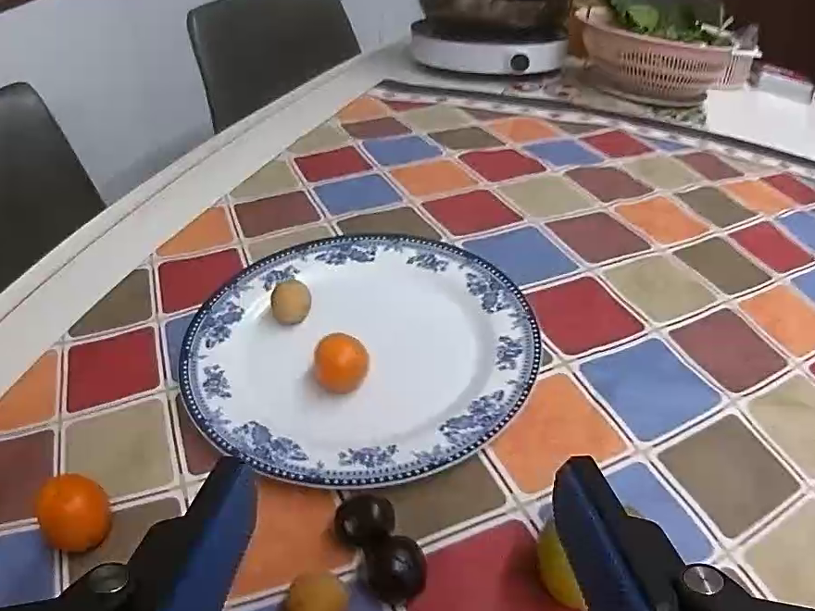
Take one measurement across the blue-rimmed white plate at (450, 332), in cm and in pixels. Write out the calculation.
True span ≈ 21.6 cm
Opposite edges: (180, 383), (539, 338)
Apparent span = √((539 - 180)² + (383 - 338)²) = 362 px
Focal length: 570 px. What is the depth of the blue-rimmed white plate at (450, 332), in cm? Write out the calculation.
Distance from the camera = focal length · true span / apparent span = 570 · 21.6 / 362 = 34.0 cm
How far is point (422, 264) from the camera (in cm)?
40.8
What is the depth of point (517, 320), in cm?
35.3
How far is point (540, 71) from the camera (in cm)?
83.2
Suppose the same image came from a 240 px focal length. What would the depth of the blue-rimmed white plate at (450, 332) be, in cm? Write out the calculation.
Distance from the camera = focal length · true span / apparent span = 240 · 21.6 / 362 = 14.3 cm
